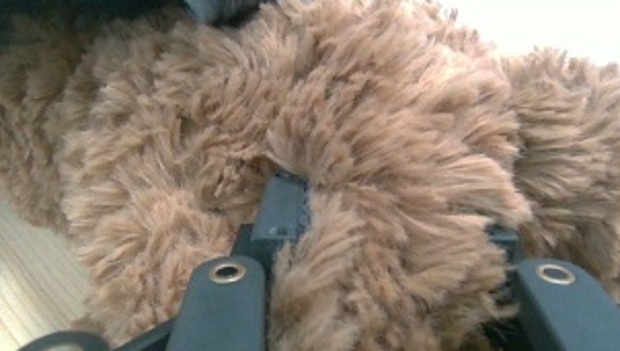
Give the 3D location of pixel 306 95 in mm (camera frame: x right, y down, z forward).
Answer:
(-1, -16, 91)

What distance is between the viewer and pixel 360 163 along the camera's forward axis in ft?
0.277

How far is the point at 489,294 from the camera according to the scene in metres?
0.073

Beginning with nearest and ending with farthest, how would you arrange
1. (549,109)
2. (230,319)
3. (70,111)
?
(230,319), (549,109), (70,111)

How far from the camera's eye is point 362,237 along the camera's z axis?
0.079 m

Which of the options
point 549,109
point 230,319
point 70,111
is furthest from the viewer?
point 70,111

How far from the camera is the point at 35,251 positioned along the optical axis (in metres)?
0.200

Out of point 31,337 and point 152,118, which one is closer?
point 152,118

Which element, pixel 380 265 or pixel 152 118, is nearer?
pixel 380 265

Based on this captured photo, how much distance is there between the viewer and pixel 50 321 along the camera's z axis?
17.0 cm

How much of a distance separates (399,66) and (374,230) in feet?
0.113

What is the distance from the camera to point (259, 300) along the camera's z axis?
0.066m

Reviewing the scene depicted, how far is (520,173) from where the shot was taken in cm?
9.3

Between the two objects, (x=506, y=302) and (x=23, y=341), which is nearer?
(x=506, y=302)

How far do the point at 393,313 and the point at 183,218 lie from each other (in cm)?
4.7

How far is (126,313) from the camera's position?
0.089 metres

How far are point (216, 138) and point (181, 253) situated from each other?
25mm

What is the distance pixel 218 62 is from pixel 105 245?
0.153 feet

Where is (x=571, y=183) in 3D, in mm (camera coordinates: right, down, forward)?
(55, 2, 92)

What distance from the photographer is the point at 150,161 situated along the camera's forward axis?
4.03 inches

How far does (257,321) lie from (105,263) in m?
0.047

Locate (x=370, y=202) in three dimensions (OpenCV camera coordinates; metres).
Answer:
(0.011, 0.005, 0.082)

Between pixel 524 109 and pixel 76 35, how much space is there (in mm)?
138
